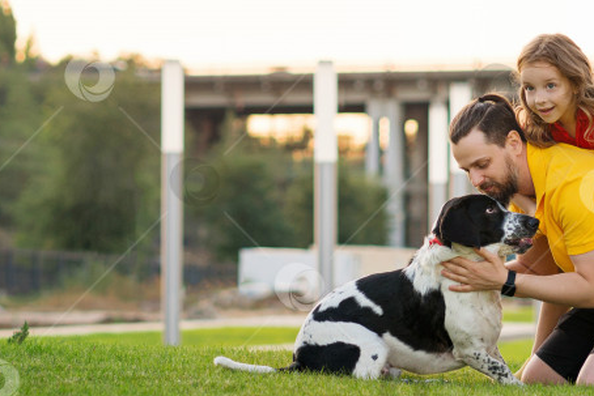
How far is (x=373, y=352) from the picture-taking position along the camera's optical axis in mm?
5777

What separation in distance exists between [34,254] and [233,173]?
493 inches

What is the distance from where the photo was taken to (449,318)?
18.7 ft

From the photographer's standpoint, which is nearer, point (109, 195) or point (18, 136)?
point (109, 195)

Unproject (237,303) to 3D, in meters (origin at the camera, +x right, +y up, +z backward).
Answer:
(-1.93, -3.46, -33.28)

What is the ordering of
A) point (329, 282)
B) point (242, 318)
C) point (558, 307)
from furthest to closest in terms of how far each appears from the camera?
point (242, 318) > point (329, 282) > point (558, 307)

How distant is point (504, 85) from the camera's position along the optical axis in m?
45.5

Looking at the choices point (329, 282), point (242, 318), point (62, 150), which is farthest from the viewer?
point (62, 150)

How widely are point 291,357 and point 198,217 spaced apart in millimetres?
43450

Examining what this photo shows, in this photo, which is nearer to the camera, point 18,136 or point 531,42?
point 531,42

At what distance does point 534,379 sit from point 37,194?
40.3 meters

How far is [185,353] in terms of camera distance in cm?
714

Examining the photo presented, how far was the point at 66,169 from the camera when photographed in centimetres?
4414

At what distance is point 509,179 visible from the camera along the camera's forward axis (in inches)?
230

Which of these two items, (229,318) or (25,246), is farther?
(25,246)

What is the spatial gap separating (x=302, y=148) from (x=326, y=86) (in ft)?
166

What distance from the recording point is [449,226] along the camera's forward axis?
18.6 ft

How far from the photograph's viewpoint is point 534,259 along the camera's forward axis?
628 cm

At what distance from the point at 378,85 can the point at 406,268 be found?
42.0 meters

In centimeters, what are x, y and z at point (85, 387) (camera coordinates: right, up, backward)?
(-109, -99, -536)

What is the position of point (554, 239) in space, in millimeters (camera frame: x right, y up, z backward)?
(1487, -242, -5773)

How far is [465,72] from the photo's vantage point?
44.8m

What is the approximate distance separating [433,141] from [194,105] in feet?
128
